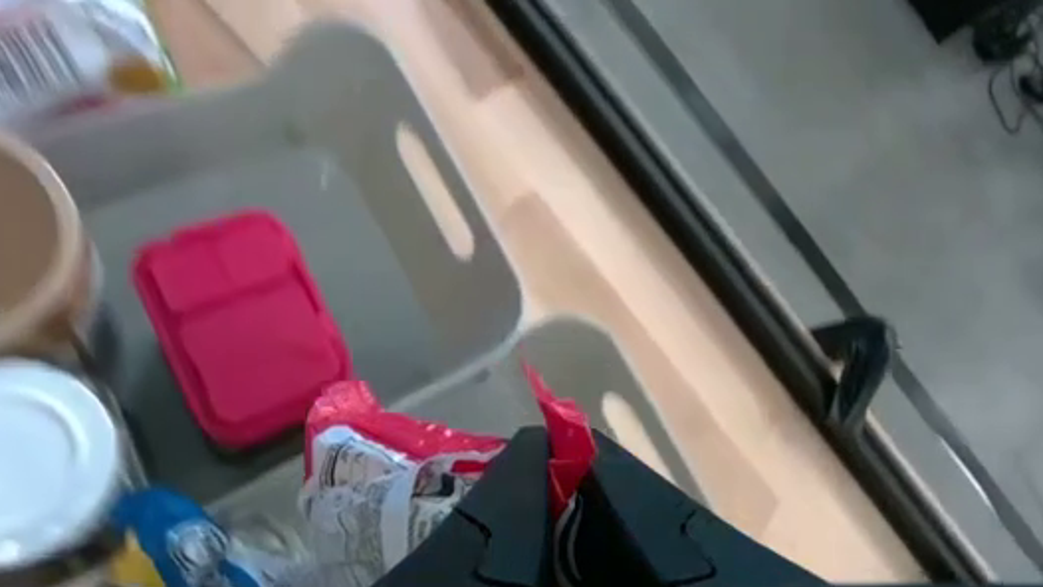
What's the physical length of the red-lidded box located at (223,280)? I'd guess 0.067 m.
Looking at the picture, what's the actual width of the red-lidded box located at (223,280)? 0.047 m, roughly.
